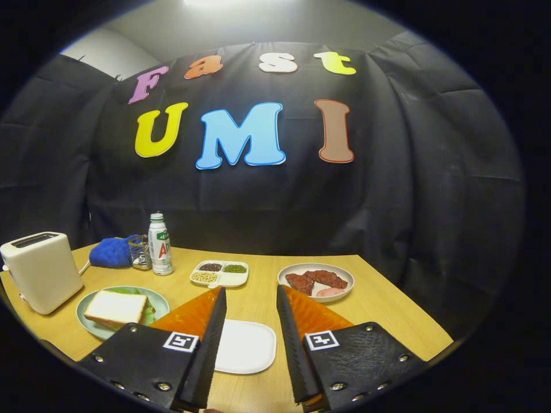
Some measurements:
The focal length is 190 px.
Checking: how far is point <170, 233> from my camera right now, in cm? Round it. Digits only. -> 71
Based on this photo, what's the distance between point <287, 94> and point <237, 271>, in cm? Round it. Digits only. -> 79
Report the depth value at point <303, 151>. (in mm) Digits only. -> 664
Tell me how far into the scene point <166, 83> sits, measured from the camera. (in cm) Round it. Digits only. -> 70
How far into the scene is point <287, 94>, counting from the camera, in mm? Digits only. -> 657
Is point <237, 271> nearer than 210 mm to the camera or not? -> nope
